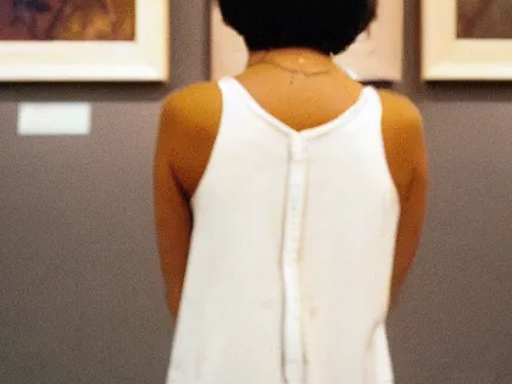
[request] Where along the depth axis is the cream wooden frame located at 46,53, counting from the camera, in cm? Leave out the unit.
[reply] 217.1
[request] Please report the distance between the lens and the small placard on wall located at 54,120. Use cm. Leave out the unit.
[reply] 221.1
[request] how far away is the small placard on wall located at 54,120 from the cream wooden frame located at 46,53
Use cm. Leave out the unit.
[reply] 14.2
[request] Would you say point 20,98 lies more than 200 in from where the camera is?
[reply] No
